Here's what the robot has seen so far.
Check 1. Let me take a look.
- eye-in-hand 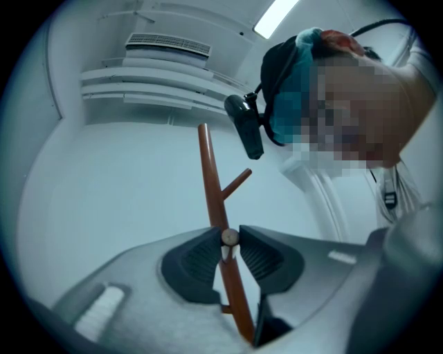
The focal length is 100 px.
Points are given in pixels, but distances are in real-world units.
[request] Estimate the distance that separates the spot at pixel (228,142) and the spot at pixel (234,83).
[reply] ~93.1 centimeters
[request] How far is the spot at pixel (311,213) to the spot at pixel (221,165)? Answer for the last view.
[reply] ~180.9 centimeters
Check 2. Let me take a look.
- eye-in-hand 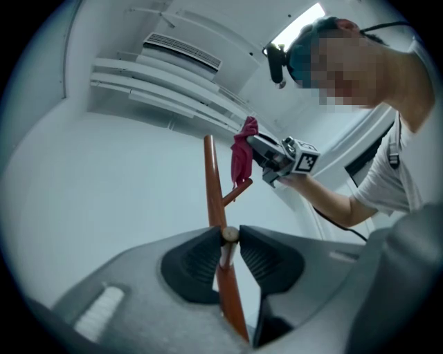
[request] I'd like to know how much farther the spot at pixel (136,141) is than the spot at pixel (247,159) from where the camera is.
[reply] ~54.2 centimeters
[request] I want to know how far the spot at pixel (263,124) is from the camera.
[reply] ~187.7 centimeters
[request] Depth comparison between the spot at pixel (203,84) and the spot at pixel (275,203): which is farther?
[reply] the spot at pixel (275,203)
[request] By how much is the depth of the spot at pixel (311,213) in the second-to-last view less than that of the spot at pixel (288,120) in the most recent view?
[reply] 44.7 centimeters
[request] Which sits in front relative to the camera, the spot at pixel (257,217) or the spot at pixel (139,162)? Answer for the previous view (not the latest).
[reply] the spot at pixel (139,162)
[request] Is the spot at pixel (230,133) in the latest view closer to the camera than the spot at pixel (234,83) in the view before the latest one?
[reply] nope
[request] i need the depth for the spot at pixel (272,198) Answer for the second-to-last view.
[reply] ~119.5 centimeters
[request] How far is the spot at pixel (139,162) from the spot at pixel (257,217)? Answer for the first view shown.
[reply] ~115.8 centimeters
